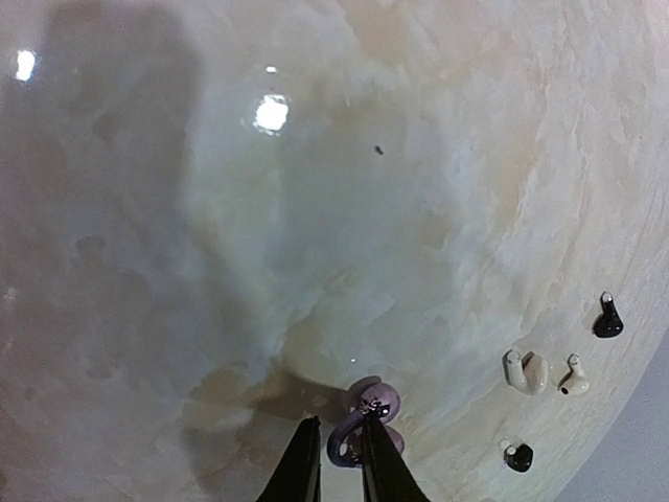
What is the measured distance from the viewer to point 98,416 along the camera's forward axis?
0.072 m

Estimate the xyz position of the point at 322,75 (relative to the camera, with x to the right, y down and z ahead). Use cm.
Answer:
(-0.3, -3.5, 6.7)

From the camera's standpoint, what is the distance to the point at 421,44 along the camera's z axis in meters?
0.072

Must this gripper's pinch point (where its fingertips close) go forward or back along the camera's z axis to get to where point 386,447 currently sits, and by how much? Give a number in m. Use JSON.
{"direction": "back", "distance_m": 0.019}

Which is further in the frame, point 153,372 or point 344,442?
point 344,442

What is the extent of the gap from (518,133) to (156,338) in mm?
111

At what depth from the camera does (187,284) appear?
0.233 ft

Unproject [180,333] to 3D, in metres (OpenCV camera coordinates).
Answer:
(-0.035, 0.019, 0.074)

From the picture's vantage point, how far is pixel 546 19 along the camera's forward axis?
0.082 m

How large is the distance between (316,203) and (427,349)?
0.202ft

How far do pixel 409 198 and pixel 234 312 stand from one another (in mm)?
49

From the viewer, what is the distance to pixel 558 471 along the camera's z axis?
29.0 cm

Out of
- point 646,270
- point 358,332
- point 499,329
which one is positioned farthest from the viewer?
point 646,270

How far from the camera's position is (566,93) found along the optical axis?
95 millimetres

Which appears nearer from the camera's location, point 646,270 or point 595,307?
point 595,307

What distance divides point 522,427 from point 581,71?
7.28 inches

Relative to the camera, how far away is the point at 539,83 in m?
0.090

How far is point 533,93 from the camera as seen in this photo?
9.0 cm

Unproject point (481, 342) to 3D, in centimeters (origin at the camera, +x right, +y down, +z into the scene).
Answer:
(5.2, 3.3, 11.8)

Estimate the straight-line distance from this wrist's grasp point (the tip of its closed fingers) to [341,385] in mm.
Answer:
14

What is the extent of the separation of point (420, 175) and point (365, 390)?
0.211 feet

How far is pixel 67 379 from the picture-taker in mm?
66

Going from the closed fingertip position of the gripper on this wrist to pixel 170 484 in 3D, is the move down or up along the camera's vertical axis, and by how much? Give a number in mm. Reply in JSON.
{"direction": "down", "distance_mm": 23}

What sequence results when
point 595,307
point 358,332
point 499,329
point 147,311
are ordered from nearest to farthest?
point 147,311 < point 358,332 < point 499,329 < point 595,307

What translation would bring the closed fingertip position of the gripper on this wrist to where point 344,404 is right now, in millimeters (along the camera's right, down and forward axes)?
(1, -6, 9)

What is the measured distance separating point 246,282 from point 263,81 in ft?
0.139

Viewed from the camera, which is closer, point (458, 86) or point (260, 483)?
point (458, 86)
